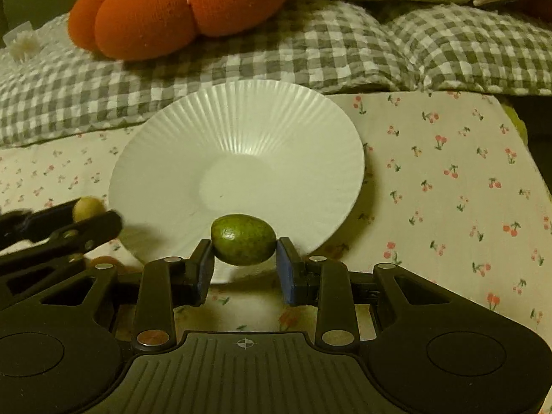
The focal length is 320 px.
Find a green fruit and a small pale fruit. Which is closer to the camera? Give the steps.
Green fruit: at (242, 239), depth ≈ 13.5 cm
Small pale fruit: at (87, 206), depth ≈ 16.9 cm
Compare the depths: 13.5 < 16.9
Closer to the camera: green fruit
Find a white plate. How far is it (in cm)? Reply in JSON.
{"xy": [272, 151], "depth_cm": 28.7}
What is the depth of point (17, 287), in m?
0.09
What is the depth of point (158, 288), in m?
0.08
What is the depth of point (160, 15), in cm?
29.9
